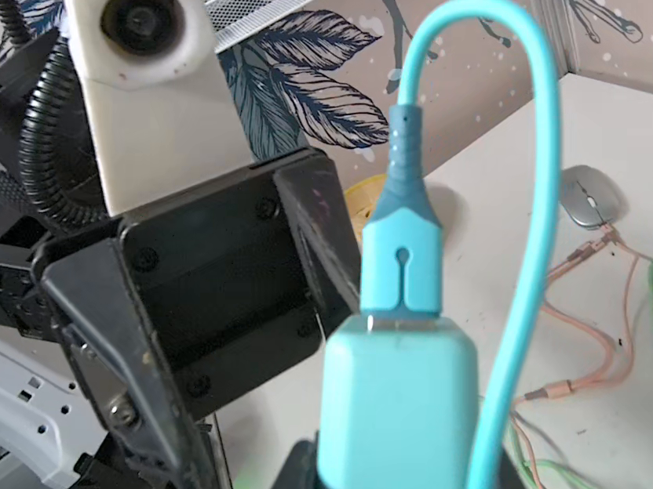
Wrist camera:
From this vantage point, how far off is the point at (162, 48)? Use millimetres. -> 156 mm.
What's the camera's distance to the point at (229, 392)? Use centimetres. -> 19.7 cm.
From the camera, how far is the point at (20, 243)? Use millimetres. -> 306 mm.
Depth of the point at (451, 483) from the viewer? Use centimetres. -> 8.1 cm.
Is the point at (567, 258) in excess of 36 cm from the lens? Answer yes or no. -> Yes.
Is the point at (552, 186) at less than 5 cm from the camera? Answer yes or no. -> No.
